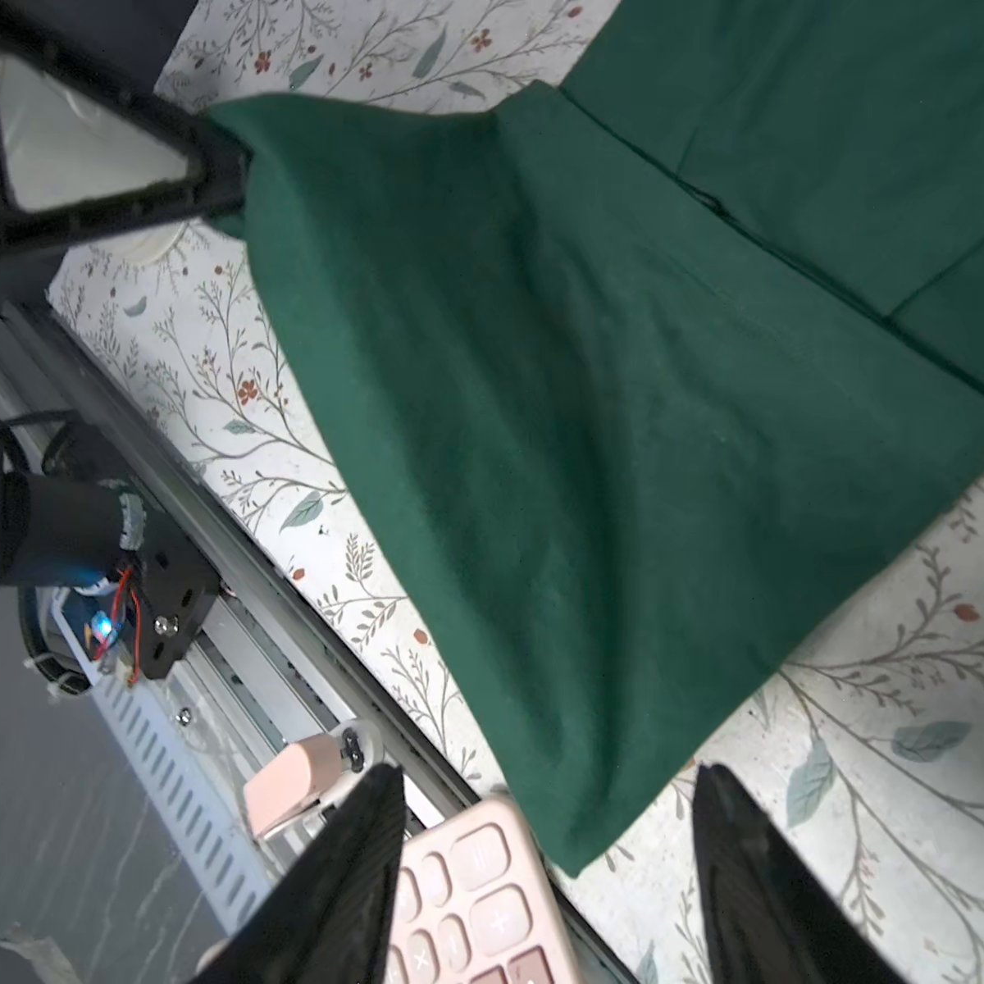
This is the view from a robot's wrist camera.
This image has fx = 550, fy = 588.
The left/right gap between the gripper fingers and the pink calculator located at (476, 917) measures 1.1 inches to the left.
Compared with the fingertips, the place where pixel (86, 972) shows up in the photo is lower.
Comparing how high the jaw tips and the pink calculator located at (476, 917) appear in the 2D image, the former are higher.
